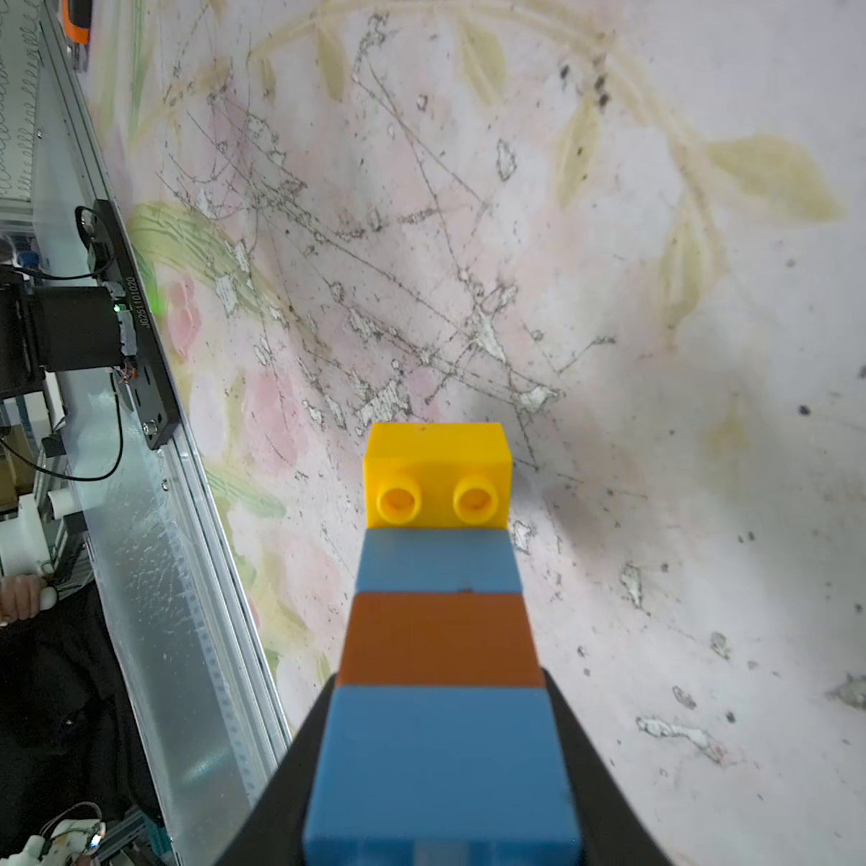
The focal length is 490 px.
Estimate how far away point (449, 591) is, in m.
0.093
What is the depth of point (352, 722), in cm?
7.1
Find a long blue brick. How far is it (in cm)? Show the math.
Position in the image: (439, 786)
Opposite edges: (316, 776), (566, 776)
Size in pixels = 566 − 316 = 250 px
Actual size ≈ 3.3 cm
Distance = focal length × actual size ÷ size in pixels = 490 × 3.3 ÷ 250 = 6.5 cm
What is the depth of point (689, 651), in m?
0.132
